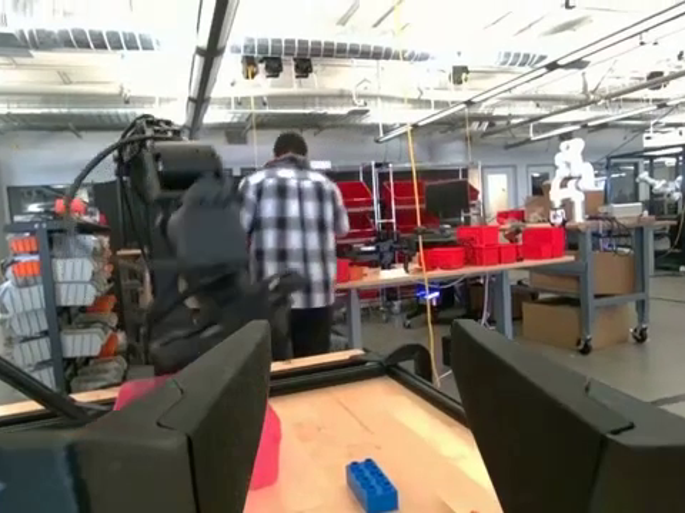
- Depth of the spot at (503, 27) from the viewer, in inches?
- approx. 170.9in
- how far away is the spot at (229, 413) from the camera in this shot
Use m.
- approx. 0.072m
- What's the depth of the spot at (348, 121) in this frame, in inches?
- approx. 205.6in
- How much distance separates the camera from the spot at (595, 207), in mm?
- approx. 3399mm
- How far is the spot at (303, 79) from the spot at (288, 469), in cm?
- approx. 472.4cm
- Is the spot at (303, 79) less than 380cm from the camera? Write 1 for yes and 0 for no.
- 0
